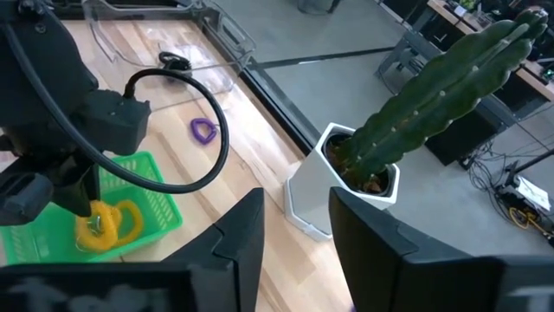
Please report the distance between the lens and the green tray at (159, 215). About 14.3 inches from the camera.
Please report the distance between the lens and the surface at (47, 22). About 6.0 inches from the camera.
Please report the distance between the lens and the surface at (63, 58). About 6.5 inches from the camera.
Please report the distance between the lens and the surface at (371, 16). About 176.1 inches from the camera.
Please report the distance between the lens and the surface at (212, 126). About 20.0 inches from the camera.
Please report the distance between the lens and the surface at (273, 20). About 116.5 inches from the camera.
